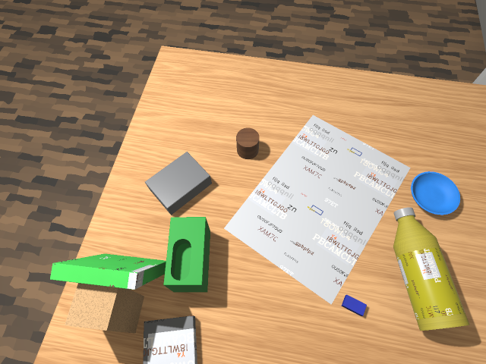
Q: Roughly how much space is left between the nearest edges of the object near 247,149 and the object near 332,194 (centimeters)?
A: 3.8
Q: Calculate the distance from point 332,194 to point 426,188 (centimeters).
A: 16.7
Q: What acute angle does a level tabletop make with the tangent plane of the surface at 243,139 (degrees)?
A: 0
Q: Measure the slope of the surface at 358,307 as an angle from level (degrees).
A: 1
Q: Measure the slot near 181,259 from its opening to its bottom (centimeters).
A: 2.5
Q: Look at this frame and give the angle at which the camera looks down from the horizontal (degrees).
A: 64
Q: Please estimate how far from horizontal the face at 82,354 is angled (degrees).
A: 0
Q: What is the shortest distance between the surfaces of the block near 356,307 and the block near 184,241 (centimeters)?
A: 20.9
